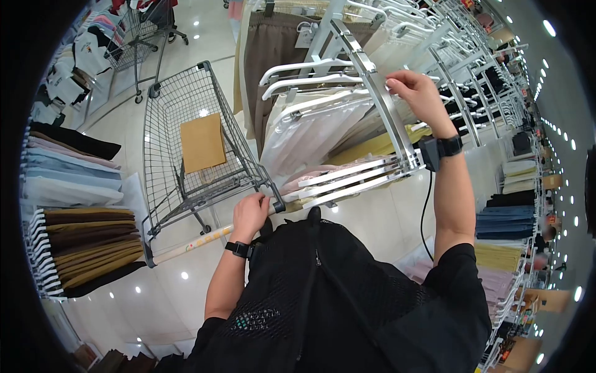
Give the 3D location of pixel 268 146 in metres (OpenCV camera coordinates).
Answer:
(-0.120, -0.130, 0.533)

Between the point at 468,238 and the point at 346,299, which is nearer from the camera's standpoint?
the point at 346,299

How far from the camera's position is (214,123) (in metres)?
0.928

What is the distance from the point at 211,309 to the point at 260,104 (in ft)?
1.864

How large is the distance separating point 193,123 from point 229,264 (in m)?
0.907

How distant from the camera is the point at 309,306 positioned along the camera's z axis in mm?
213

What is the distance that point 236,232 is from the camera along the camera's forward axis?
0.455m

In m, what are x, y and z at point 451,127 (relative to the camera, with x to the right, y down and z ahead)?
(0.263, -0.118, 0.269)

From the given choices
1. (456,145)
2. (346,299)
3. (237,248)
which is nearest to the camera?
(346,299)

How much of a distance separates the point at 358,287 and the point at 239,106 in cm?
108.1

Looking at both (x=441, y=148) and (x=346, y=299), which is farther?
(x=441, y=148)

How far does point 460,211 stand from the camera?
283mm

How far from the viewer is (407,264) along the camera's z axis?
163.9 centimetres

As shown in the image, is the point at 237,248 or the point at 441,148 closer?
the point at 441,148

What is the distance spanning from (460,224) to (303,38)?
1.961 ft

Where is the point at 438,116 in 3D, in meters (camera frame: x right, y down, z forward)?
(0.231, -0.134, 0.269)

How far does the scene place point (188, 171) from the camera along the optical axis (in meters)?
0.916

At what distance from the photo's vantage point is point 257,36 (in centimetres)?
36.8

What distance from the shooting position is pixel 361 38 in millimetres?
424

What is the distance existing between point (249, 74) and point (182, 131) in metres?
0.660

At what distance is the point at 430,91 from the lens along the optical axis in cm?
26.2

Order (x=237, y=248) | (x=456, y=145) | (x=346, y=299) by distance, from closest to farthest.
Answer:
1. (x=346, y=299)
2. (x=456, y=145)
3. (x=237, y=248)

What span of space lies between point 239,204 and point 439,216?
0.509 meters
